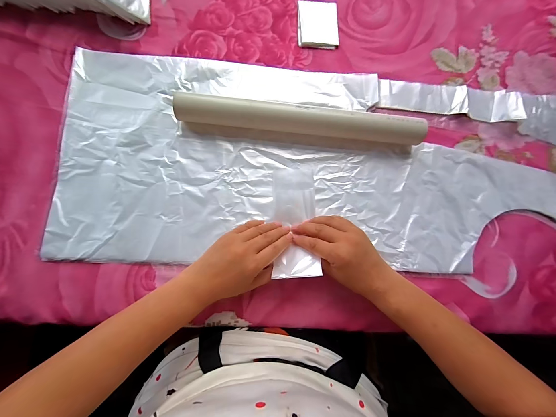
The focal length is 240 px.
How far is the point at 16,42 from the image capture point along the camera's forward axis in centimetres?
34.8

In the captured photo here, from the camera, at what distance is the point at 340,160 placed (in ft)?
1.191

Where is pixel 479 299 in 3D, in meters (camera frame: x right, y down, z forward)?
(0.293, 0.133, 0.346)

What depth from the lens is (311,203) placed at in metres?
0.345

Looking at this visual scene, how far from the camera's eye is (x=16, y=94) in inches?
13.48

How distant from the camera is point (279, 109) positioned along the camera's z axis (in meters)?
0.329

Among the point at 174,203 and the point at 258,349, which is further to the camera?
the point at 174,203

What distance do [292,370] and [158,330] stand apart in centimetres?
15.3

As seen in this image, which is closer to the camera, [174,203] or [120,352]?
[120,352]

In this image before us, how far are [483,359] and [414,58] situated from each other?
43.7 cm

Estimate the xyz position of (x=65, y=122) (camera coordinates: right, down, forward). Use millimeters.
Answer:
(-302, -123, 337)

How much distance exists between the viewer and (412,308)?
0.278m

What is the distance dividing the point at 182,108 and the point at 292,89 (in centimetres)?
16.8

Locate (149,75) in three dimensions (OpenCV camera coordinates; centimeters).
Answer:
(-19.3, -19.9, 35.6)

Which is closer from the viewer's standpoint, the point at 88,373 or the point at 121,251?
the point at 88,373

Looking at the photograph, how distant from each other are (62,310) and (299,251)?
1.059ft

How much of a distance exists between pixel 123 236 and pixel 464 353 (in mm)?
434

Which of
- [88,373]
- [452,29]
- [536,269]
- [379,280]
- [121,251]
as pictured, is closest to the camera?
[88,373]

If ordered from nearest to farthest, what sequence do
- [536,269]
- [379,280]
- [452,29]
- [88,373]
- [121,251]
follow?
[88,373], [379,280], [121,251], [536,269], [452,29]

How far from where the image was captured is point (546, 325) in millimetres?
350

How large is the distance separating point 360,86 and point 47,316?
1.801ft

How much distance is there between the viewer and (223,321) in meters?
0.325

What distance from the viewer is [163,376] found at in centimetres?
31.4
